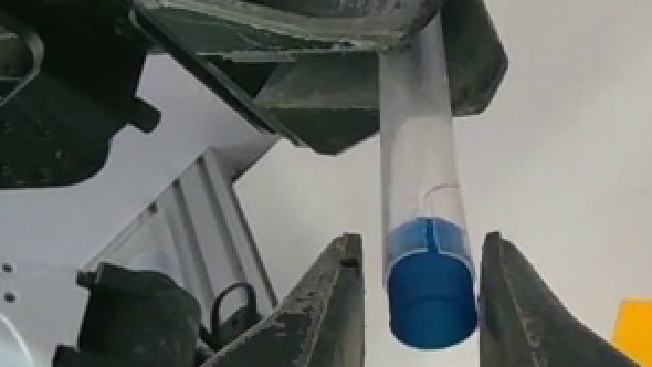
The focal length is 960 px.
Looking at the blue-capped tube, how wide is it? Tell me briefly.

About 12mm, judging by the image.

